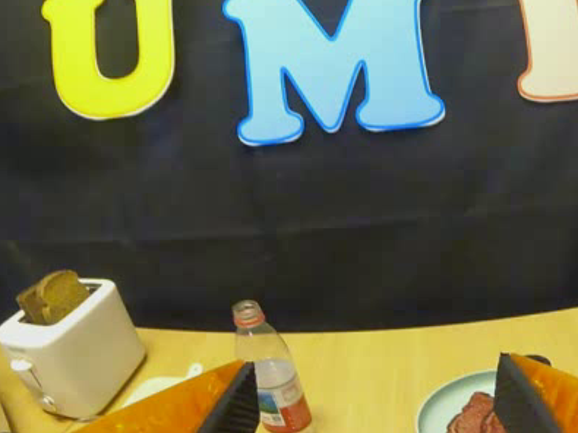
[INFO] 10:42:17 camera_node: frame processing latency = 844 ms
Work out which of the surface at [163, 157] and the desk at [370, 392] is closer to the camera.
That's the desk at [370, 392].
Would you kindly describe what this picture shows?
A robot's or hand-held gripper with orange fingers faces a light wooden table holding a white toaster with bread, a clear plastic bottle and a plate of reddish-brown food, with large colourful letters on a dark backdrop behind.
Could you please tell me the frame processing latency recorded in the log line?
844 ms
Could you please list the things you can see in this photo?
Toaster with bread, plastic bottle, plate of food, table, colourful letters, dark backdrop, gripper fingers
